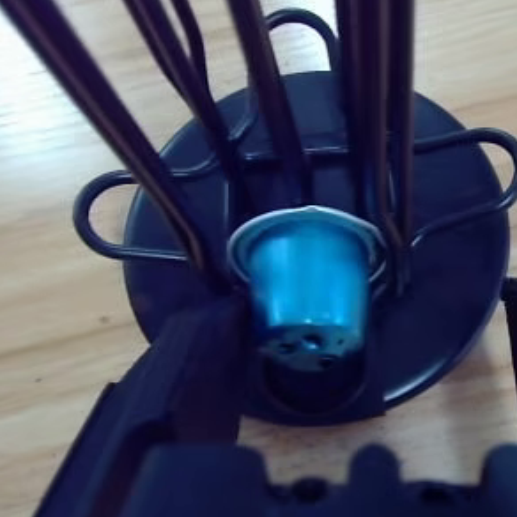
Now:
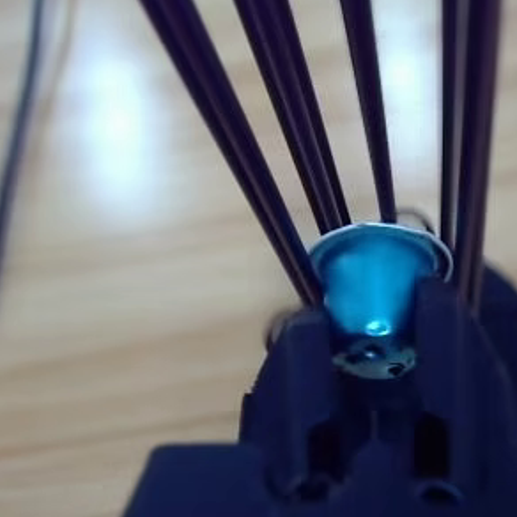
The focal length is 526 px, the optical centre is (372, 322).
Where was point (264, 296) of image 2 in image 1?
[99, 170]
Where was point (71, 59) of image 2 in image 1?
out of view
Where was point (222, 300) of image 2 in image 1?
[36, 182]
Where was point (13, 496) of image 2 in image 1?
out of view
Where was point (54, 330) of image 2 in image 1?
out of view
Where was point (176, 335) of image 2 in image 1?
out of view
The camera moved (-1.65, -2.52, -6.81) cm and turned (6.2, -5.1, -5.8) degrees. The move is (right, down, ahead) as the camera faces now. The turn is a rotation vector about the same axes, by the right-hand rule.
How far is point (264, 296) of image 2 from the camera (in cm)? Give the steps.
In image 1: (99, 170)
Lens distortion: small
With the camera's turn undone = (99, 170) rotated by (-6.2, 5.1, 5.8) degrees = (175, 212)
Disparity in x = 175 − 264 = -89 px
Pixels from centre = 175 − 372 = -197 px
Depth = (focal length × move right − pixels from centre × move ahead) ÷ disparity = (526 × (-1.65) − (-197) × (-6.81)) ÷ (-89) = (-867.9 − 1341.57) ÷ (-89) = -2209.47 ÷ (-89) = 24.8 cm
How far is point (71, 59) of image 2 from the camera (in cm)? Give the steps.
In image 1: out of view, so can't triangulate
Depth ≈ 32.2 cm
